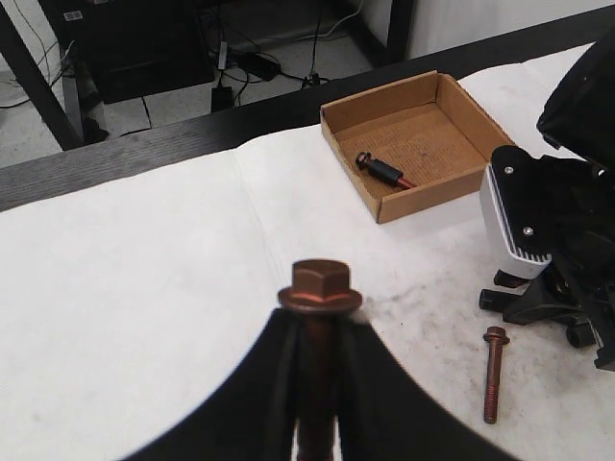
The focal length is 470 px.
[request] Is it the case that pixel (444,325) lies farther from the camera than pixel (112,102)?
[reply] No
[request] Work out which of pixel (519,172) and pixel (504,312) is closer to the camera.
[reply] Pixel (519,172)
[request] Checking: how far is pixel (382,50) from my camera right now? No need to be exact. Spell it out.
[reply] One hundred seventy-four centimetres
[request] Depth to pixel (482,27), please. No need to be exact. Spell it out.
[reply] One hundred twenty-six centimetres
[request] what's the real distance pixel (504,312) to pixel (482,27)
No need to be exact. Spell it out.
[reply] One hundred nine centimetres
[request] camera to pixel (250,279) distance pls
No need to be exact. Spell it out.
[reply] Forty-four centimetres
